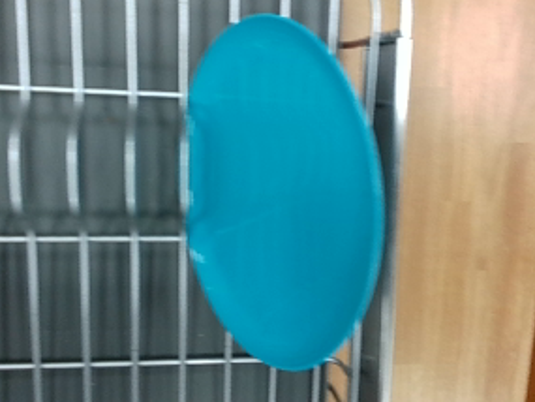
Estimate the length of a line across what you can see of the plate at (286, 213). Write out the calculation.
True size ~ 17.0 cm
Opposite edges: (286, 19), (286, 369)
Apparent size = 369 - 19 = 350 px
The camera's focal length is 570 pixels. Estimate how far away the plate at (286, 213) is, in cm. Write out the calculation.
Distance from the camera = focal length * true size / apparent size = 570 * 17.0 / 350 = 27.7 cm
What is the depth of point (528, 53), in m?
0.43
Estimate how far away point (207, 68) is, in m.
0.33
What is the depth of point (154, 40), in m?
0.36
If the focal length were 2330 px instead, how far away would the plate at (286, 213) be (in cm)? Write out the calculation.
Distance from the camera = focal length * true size / apparent size = 2330 * 17.0 / 350 = 113.2 cm
